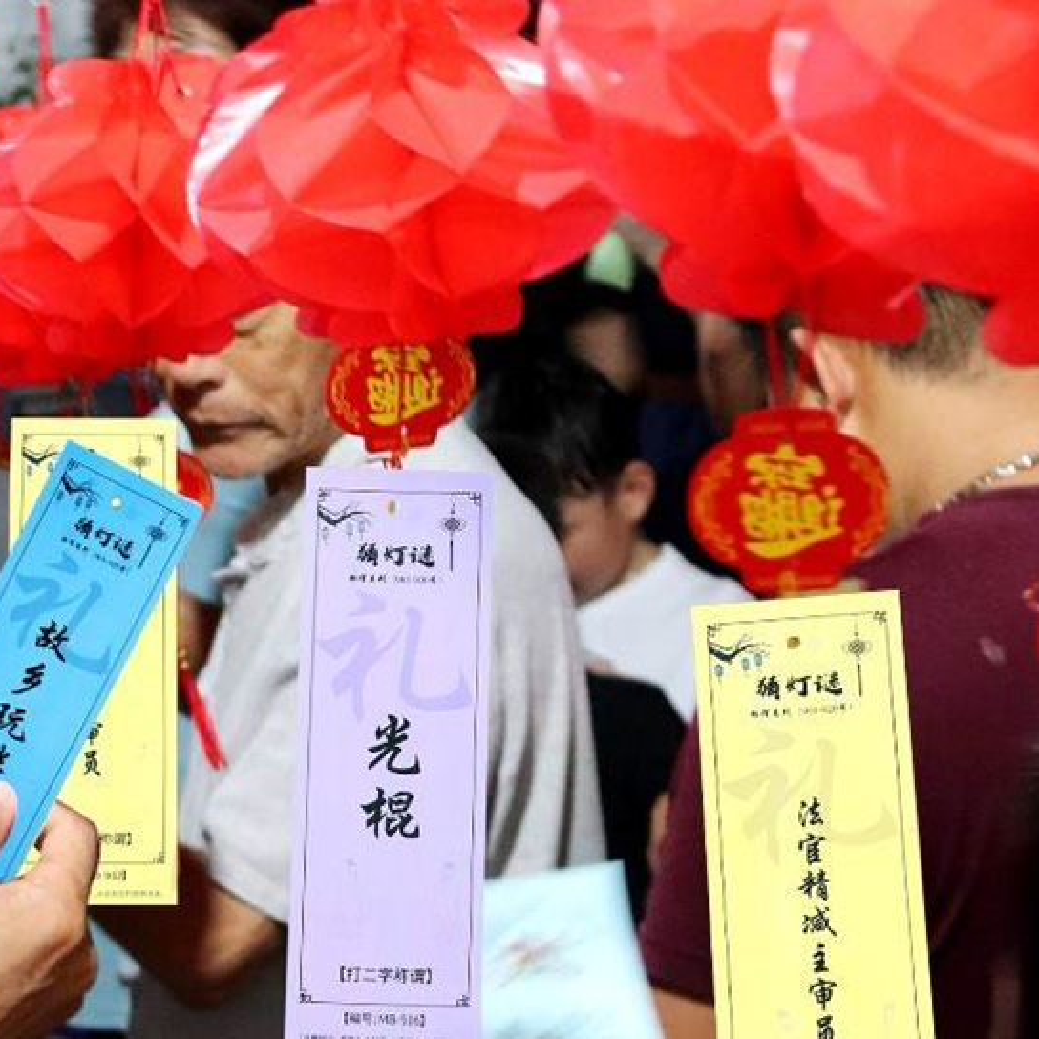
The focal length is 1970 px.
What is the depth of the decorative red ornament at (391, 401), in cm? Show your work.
Endpoints: (325, 400), (471, 400)
Real span ≈ 6.7 cm
Span in pixels = 471 - 325 = 146 px
Depth = focal length * real span / span in pixels = 1970 * 6.7 / 146 = 90.4 cm
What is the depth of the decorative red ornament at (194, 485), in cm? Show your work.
Endpoints: (178, 450), (205, 513)
Real span ≈ 3.7 cm
Span in pixels = sqrt((205 - 178)^2 + (513 - 450)^2) = 69 px
Depth = focal length * real span / span in pixels = 1970 * 3.7 / 69 = 105.6 cm
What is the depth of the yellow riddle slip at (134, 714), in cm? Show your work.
Endpoints: (97, 417), (94, 904)
Real span ≈ 25.2 cm
Span in pixels = sqrt((97 - 94)^2 + (904 - 417)^2) = 487 px
Depth = focal length * real span / span in pixels = 1970 * 25.2 / 487 = 101.9 cm
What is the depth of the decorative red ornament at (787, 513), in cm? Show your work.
Endpoints: (687, 503), (888, 503)
Real span ≈ 7.8 cm
Span in pixels = 888 - 687 = 201 px
Depth = focal length * real span / span in pixels = 1970 * 7.8 / 201 = 76.4 cm
